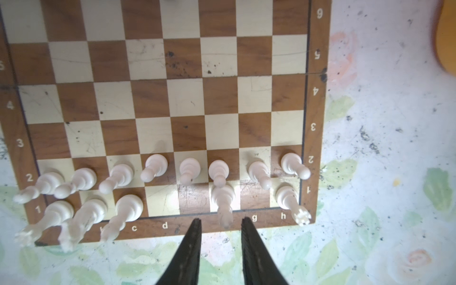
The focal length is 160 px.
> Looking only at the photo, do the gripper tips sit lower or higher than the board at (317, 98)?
Lower
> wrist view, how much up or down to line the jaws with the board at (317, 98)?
Up 5.7cm
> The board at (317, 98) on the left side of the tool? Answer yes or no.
No
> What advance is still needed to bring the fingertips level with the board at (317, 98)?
Roughly 6.0cm
